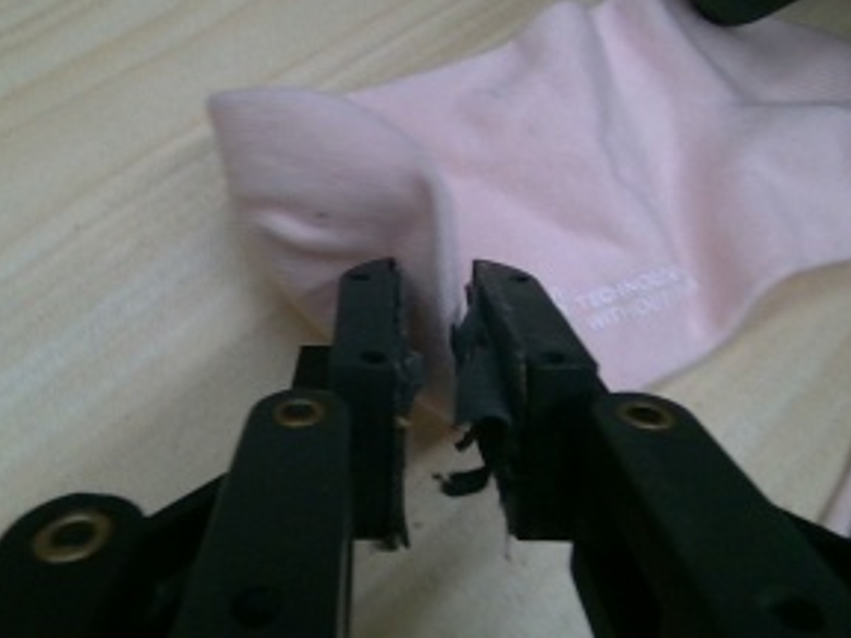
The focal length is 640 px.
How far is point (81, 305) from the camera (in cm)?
11.8
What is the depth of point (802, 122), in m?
0.14
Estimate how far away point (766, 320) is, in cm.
13.6
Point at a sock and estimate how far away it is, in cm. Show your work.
Position in the image: (657, 158)
Opposite edges: (570, 4), (680, 365)
Apparent span = sqrt((680 - 570)^2 + (365 - 4)^2) = 377 px
True span: about 8.8 cm
Depth = focal length * true span / apparent span = 640 * 8.8 / 377 = 14.9 cm
